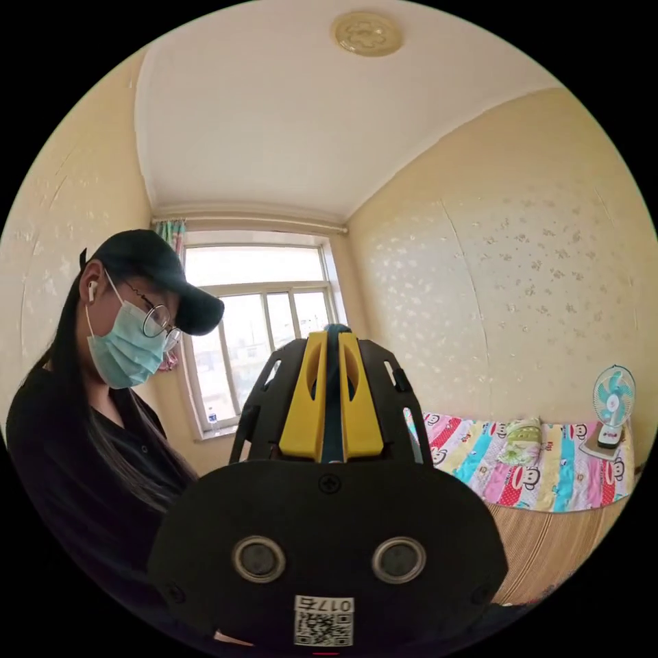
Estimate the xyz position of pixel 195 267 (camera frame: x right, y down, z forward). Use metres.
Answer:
(-1.491, -0.739, 1.749)

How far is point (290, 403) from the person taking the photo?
0.240 ft

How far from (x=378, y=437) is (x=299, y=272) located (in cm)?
254.4

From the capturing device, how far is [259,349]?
198.9 cm

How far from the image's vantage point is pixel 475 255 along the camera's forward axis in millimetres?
1273

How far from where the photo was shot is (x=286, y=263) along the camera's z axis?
2351mm

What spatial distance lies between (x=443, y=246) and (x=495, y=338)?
36.93 inches

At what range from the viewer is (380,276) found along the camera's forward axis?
87.29 inches

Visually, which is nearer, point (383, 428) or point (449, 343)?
point (383, 428)

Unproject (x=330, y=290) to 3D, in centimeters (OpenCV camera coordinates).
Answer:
(-0.1, -59.5, 254.3)

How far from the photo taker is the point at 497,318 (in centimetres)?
120.1

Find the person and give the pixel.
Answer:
(89, 424)

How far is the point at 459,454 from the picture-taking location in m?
1.042

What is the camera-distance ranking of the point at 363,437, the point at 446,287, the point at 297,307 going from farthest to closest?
the point at 297,307
the point at 446,287
the point at 363,437

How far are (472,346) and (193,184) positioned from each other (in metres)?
3.074

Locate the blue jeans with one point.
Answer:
(334,404)

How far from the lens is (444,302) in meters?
1.602

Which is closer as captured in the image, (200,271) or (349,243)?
(200,271)

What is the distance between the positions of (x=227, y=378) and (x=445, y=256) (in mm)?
2421
